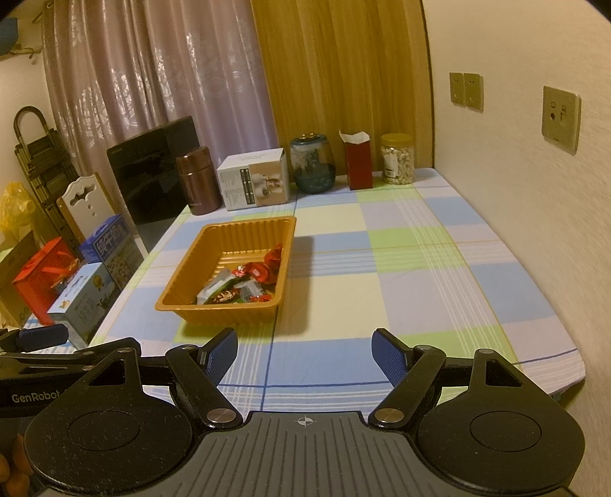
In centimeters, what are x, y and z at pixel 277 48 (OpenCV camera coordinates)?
(-7.7, -63.8, 66.4)

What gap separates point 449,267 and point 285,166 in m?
0.527

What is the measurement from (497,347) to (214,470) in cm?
41.2

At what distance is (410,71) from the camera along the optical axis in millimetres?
683

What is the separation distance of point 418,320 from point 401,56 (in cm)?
76.6

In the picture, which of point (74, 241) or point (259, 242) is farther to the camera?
point (74, 241)

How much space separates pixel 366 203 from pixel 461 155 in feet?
1.004

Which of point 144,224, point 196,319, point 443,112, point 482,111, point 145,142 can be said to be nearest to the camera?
point 196,319

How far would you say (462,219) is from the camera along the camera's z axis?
59.8 cm

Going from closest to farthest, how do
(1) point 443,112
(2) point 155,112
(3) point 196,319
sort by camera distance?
(3) point 196,319
(1) point 443,112
(2) point 155,112

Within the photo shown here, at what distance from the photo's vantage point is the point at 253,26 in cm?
118.2

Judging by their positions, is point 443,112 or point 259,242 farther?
point 443,112

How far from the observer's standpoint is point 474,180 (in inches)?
23.93

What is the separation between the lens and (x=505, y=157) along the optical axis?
0.445m

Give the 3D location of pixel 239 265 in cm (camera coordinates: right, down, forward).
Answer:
(-13.6, 0.0, 59.5)

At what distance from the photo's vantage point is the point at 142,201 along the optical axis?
1.060 meters

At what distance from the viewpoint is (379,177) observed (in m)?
0.856

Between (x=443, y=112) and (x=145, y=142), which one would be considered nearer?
(x=443, y=112)

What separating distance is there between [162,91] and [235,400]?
1854mm

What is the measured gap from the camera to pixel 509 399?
51mm

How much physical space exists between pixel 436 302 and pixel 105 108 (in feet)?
7.299

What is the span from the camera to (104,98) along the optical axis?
1380 mm

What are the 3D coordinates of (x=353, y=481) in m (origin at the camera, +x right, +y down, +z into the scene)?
(0.008, 0.036, 0.037)
